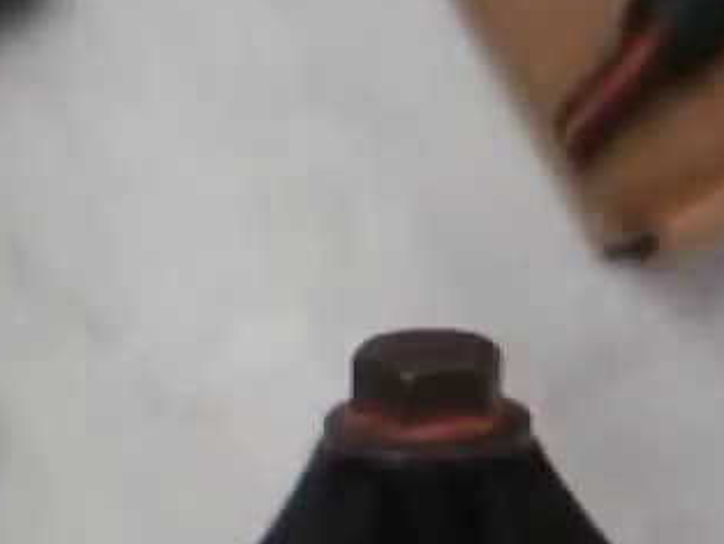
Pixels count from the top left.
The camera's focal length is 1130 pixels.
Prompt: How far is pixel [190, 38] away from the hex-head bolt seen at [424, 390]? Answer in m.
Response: 0.12

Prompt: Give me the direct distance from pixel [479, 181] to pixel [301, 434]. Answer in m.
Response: 0.06

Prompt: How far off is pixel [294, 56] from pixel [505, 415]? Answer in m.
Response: 0.11

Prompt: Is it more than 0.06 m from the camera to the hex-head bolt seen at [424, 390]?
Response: Yes.

